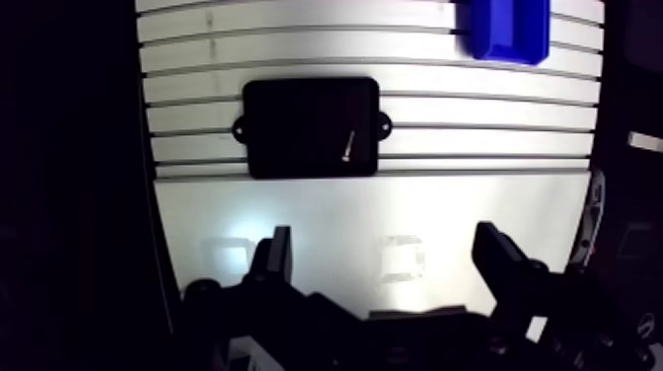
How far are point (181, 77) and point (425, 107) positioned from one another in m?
0.381

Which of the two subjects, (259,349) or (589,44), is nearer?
(589,44)

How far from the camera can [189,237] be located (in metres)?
0.635

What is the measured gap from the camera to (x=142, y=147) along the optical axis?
594mm

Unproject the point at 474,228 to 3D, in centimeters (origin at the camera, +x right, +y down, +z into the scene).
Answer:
(27.7, 6.9, 62.7)

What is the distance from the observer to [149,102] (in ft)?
1.823

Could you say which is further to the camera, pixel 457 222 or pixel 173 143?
pixel 457 222

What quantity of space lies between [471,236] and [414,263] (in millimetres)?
113

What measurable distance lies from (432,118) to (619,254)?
217.7 centimetres

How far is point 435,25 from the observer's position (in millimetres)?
508

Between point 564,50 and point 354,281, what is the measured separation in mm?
558

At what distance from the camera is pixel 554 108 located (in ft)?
1.809

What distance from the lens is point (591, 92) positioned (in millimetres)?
536

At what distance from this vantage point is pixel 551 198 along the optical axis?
604 mm

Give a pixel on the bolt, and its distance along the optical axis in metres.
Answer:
(350, 146), 0.568 metres

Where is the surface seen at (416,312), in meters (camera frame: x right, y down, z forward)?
(0.193, 0.238, 0.691)

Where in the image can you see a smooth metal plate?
(345, 227)

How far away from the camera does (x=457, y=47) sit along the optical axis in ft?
1.711

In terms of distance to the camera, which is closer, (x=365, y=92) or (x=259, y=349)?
(x=365, y=92)

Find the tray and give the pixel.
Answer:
(295, 128)
